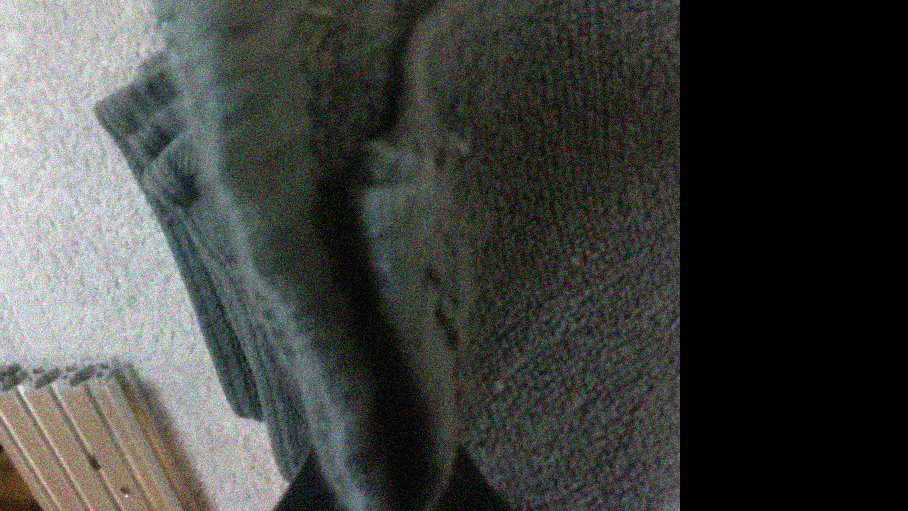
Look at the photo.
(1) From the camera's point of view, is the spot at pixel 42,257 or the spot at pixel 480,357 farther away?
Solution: The more distant is the spot at pixel 42,257.
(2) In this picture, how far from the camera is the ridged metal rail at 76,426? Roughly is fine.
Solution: It's 23 cm away.
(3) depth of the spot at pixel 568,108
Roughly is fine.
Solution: 12 cm from the camera.
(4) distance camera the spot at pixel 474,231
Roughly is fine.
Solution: Close to 13 cm.
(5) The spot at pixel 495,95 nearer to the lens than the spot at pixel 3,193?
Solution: Yes.
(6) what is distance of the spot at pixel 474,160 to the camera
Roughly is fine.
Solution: Depth: 13 cm.
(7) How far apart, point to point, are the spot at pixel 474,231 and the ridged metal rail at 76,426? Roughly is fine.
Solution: My estimate is 17 cm.
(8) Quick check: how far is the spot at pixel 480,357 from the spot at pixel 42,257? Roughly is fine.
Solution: They're about 15 cm apart.
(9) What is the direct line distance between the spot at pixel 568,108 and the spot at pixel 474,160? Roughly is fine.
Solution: Just about 2 cm.
